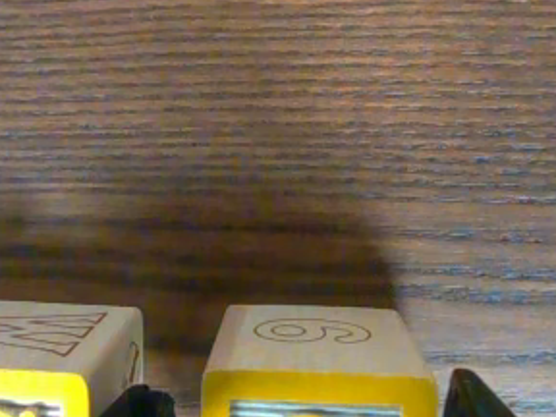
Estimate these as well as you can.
Depth to point (437, 333), please.
Answer: 11.0 cm
Give the 3D distance separating point (555, 317) and point (166, 151).
Answer: 7.4 cm
Next, the distance between point (143, 58) and point (251, 105).
Answer: 2.0 cm
Can you tell if point (327, 224) is more than 6 cm away from the camera?
Answer: yes
